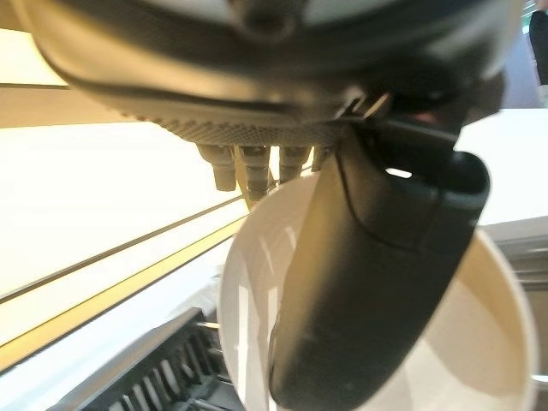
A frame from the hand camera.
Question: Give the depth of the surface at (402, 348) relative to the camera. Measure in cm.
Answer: 7.3 centimeters

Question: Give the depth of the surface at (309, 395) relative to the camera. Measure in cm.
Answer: 9.5 centimeters

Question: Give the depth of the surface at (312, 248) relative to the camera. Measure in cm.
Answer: 7.2 centimeters

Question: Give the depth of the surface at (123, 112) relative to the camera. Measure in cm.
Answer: 6.2 centimeters

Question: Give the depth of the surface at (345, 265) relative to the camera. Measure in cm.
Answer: 6.3 centimeters

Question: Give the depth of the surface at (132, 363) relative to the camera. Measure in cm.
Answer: 24.7 centimeters

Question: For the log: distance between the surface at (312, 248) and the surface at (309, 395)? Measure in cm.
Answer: 6.0 centimeters

